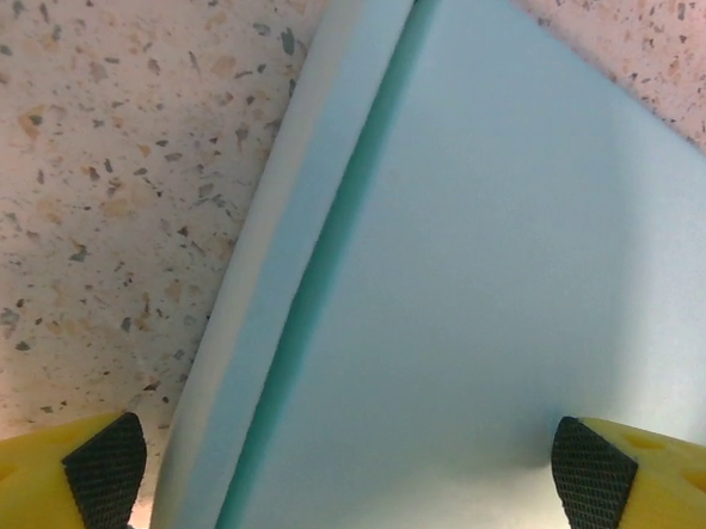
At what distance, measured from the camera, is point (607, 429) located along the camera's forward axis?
0.08 metres

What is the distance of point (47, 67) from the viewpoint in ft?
0.27

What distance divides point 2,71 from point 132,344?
0.06 metres

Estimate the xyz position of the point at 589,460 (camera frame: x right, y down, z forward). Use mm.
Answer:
(41, 34, 81)

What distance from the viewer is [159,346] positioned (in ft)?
0.33

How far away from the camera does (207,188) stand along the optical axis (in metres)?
0.10

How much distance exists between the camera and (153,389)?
10.1 cm

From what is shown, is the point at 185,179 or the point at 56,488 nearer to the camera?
the point at 56,488

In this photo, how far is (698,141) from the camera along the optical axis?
156mm

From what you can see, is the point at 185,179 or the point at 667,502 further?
the point at 185,179

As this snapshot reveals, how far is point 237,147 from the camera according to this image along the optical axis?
0.322ft

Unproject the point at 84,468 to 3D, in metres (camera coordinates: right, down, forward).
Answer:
(-0.043, 0.033, 0.073)

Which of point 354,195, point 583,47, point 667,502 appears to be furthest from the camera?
point 583,47

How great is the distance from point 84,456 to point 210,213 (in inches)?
2.00

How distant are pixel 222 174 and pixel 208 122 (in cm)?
1.1

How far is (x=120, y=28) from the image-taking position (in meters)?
0.09

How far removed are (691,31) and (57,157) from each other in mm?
178
